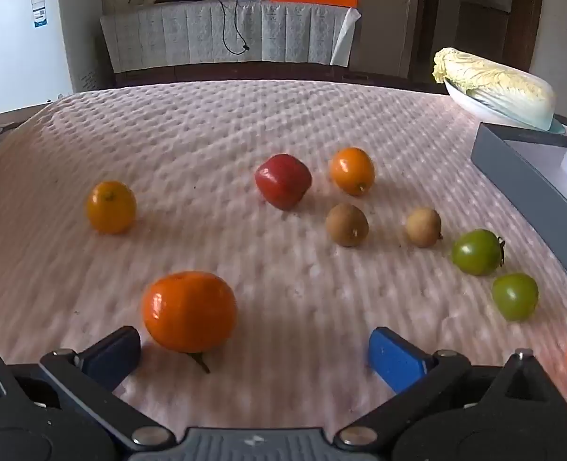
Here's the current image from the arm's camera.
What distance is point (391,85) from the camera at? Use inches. about 80 in
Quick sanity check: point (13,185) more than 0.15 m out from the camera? yes
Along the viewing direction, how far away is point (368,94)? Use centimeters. about 43 cm
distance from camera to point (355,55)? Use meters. about 1.92 m
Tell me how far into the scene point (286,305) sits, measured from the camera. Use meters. about 0.17 m
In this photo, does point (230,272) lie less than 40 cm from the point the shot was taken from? yes
